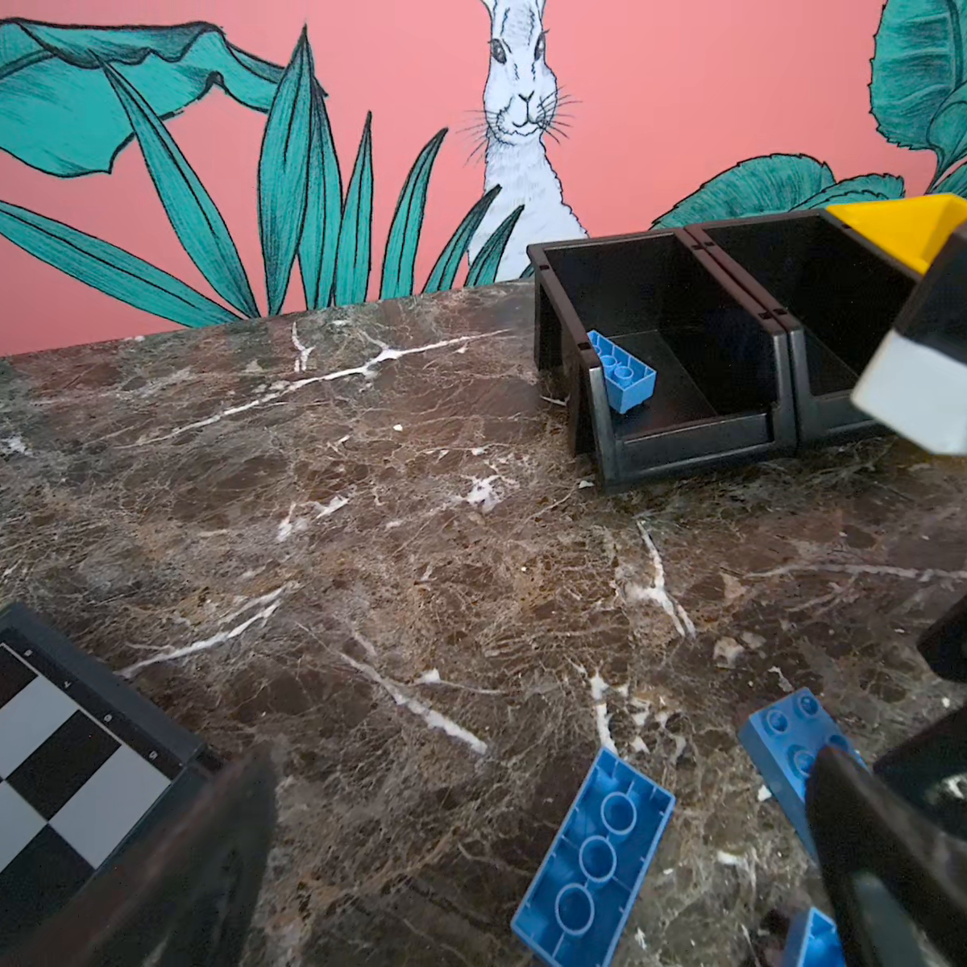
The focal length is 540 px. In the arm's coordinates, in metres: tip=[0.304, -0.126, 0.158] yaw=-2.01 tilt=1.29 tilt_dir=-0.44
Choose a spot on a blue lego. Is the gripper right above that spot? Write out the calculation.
Blue lego: pixel (569, 921)
Where the gripper would land: (530, 929)
Offset right in the picture ≈ 0.012 m
Offset up in the picture ≈ 0.002 m
Picture right, in the arm's axes = (cos(yaw), sin(yaw)) = (cos(-2.01), sin(-2.01)) = (-0.425, -0.905)
Picture up, in the arm's axes = (-sin(yaw), cos(yaw)) = (0.905, -0.425)
Move = offset right × picture right + offset up × picture up = 0.012 × (-0.425, -0.905) + 0.002 × (0.905, -0.425) = (-0.003, -0.012) m
Goal = tip + move = (0.304, -0.126) + (-0.003, -0.012) = (0.301, -0.138) m
Distance to move = √((-0.003)² + (-0.012)²) = 0.012 m
Lined up (within 0.02 m)? 0.012 < 0.02, so yes
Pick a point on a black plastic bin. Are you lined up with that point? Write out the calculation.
Black plastic bin: pixel (633, 287)
Where the gripper would land: (530, 929)
Offset right in the picture ≈ 0.079 m
Offset up in the picture ≈ 0.359 m
Picture right, in the arm's axes = (cos(yaw), sin(yaw)) = (cos(-2.01), sin(-2.01)) = (-0.425, -0.905)
Picture up, in the arm's axes = (-sin(yaw), cos(yaw)) = (0.905, -0.425)
Move = offset right × picture right + offset up × picture up = 0.079 × (-0.425, -0.905) + 0.359 × (0.905, -0.425) = (0.291, -0.224) m
Goal = tip + move = (0.304, -0.126) + (0.291, -0.224) = (0.595, -0.350) m
Distance to move = √(0.291² + (-0.224)²) = 0.367 m
Lined up (within 0.02 m)? 0.367 ≥ 0.02, so no
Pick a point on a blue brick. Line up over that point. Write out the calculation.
Blue brick: pixel (789, 730)
Where the gripper would land: (530, 929)
Offset right in the picture ≈ 0.105 m
Offset up in the picture ≈ 0.058 m
Picture right, in the arm's axes = (cos(yaw), sin(yaw)) = (cos(-2.01), sin(-2.01)) = (-0.425, -0.905)
Picture up, in the arm's axes = (-sin(yaw), cos(yaw)) = (0.905, -0.425)
Move = offset right × picture right + offset up × picture up = 0.105 × (-0.425, -0.905) + 0.058 × (0.905, -0.425) = (0.008, -0.120) m
Goal = tip + move = (0.304, -0.126) + (0.008, -0.120) = (0.312, -0.246) m
Distance to move = √(0.008² + (-0.120)²) = 0.120 m
Already lined up (within 0.02 m)? 0.120 ≥ 0.02, so no
